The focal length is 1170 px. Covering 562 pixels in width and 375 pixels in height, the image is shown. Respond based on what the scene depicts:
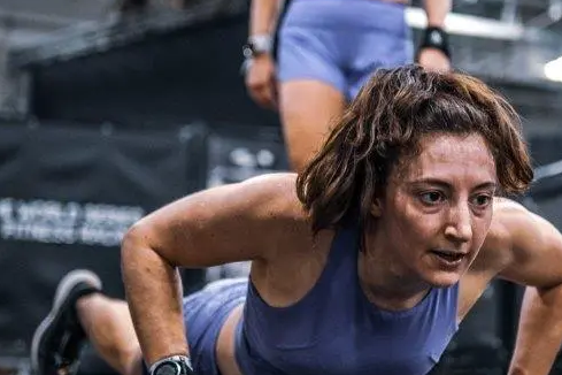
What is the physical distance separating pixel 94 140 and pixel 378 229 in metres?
3.27

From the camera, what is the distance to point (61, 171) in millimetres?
4645

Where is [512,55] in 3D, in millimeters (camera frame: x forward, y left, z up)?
(13170, -2622, 1494)

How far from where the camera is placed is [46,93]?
6.69 meters

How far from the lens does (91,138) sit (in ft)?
15.6

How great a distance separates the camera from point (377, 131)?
1553 millimetres

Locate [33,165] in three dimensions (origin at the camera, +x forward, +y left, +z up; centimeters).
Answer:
(462, 97, 9)

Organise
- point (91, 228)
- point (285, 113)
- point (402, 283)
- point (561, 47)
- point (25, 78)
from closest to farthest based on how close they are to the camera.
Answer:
point (402, 283)
point (285, 113)
point (91, 228)
point (25, 78)
point (561, 47)

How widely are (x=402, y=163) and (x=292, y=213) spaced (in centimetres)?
19

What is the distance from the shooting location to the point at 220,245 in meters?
1.66

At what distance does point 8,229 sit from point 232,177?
915 mm

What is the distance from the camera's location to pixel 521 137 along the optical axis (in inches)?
64.7

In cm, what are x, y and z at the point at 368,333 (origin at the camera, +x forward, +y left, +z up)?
(170, -13, -21)

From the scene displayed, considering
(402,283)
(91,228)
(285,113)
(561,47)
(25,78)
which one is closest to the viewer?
(402,283)

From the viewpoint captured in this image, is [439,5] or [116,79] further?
[116,79]

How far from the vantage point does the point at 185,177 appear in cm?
481

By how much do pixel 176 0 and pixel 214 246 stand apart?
10.9m

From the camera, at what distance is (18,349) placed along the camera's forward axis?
4555 millimetres

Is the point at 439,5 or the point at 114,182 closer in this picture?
the point at 439,5

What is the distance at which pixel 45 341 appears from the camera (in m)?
2.64

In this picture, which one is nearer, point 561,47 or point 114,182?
point 114,182

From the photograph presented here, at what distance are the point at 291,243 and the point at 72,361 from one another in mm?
1237

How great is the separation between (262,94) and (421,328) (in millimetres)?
1016
